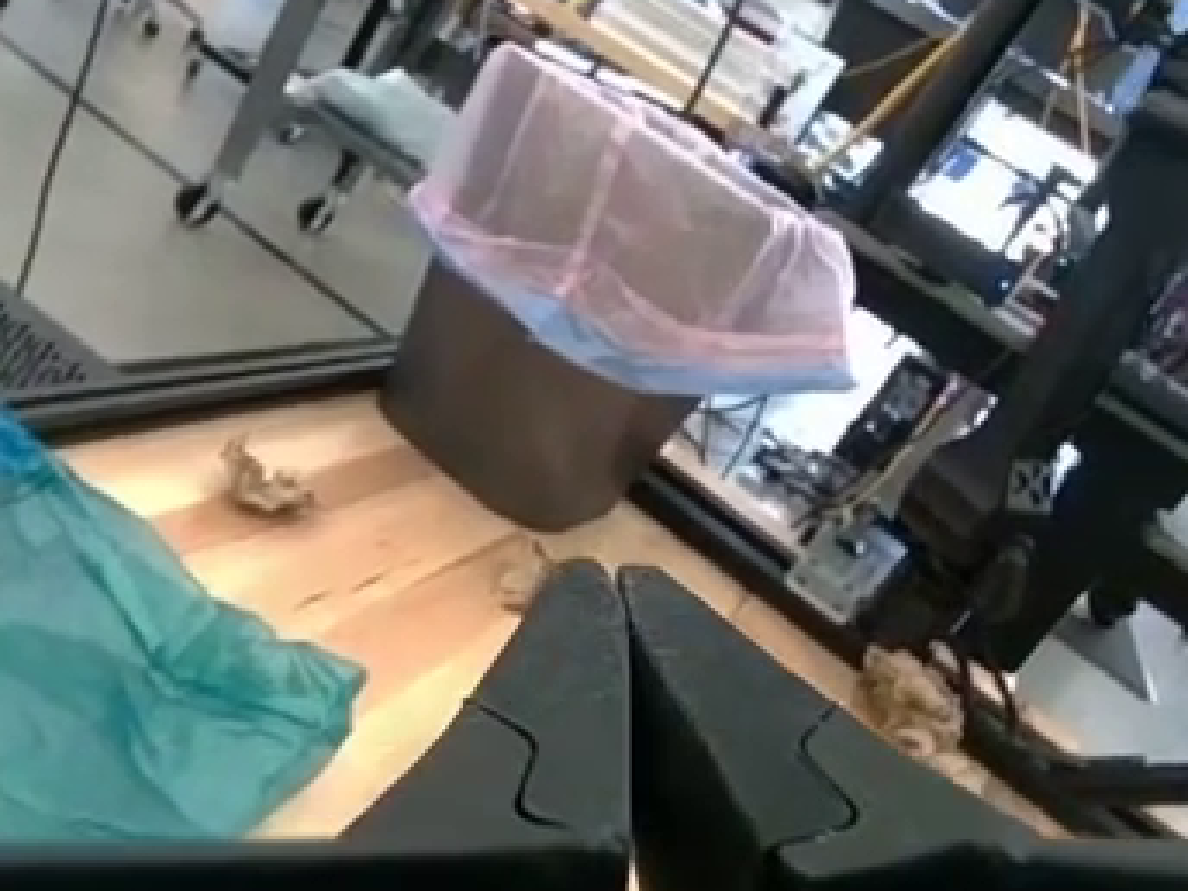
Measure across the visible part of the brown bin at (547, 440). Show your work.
Real size ≈ 17.3 cm
Edges: (397, 349), (635, 477)
Size in pixels = √((635 − 397)² + (477 − 349)²) = 270 px
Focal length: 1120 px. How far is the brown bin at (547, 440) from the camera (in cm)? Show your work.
Distance = focal length × real size / size in pixels = 1120 × 17.3 / 270 = 71.8 cm
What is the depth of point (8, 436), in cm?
43.6
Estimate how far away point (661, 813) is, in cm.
8.0
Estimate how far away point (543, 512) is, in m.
0.711
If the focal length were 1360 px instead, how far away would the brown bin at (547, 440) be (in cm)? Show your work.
Distance = focal length × real size / size in pixels = 1360 × 17.3 / 270 = 87.1 cm
